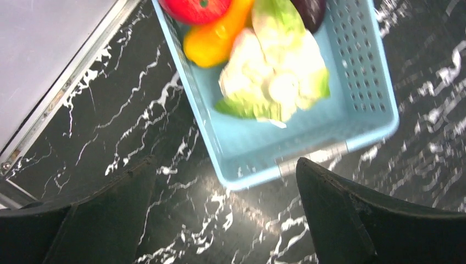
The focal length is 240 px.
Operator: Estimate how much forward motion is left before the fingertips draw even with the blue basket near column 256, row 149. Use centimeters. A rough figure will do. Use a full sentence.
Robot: In the gripper's forward direction, the gap from the tips to the blue basket near column 256, row 149 measures 11 centimeters.
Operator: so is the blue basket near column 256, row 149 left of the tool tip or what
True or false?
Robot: false
